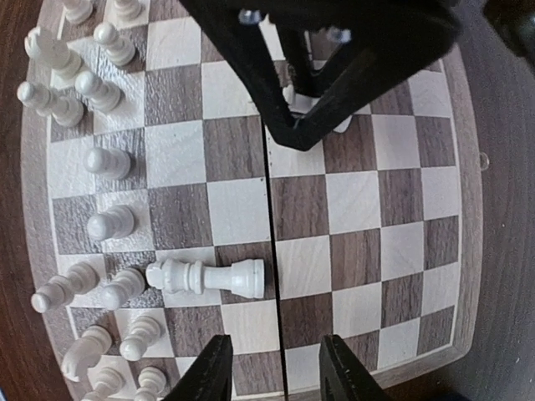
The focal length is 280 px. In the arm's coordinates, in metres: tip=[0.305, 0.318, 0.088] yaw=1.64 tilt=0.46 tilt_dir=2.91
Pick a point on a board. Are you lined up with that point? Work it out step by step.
Board: at (354, 221)
Where the gripper would land: (263, 308)
Gap right in the image ~ 0.047 m
Gap up in the image ~ 0.043 m
Image right, in the arm's axes = (cos(yaw), sin(yaw)) = (cos(1.64), sin(1.64)) = (-0.069, 0.998)
Image up, in the arm's axes = (-sin(yaw), cos(yaw)) = (-0.998, -0.069)
Move = gap right * image right + gap up * image up = 0.047 * (-0.069, 0.998) + 0.043 * (-0.998, -0.069) = (-0.046, 0.044) m
New position = tip + move = (0.305, 0.318) + (-0.046, 0.044) = (0.259, 0.362) m
Distance to move = sqrt((-0.046)**2 + 0.044**2) = 0.064 m
Lined up (within 0.02 m)? 0.064 >= 0.02, so no
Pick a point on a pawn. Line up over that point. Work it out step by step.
Pawn: at (103, 93)
Where the gripper would land: (263, 308)
Gap right in the image ~ -0.076 m
Gap up in the image ~ 0.106 m
Image right, in the arm's axes = (cos(yaw), sin(yaw)) = (cos(1.64), sin(1.64)) = (-0.069, 0.998)
Image up, in the arm's axes = (-sin(yaw), cos(yaw)) = (-0.998, -0.069)
Move = gap right * image right + gap up * image up = -0.076 * (-0.069, 0.998) + 0.106 * (-0.998, -0.069) = (-0.101, -0.083) m
New position = tip + move = (0.305, 0.318) + (-0.101, -0.083) = (0.204, 0.235) m
Distance to move = sqrt((-0.101)**2 + (-0.083)**2) = 0.131 m
Lined up before moving (within 0.02 m)? 0.131 >= 0.02, so no
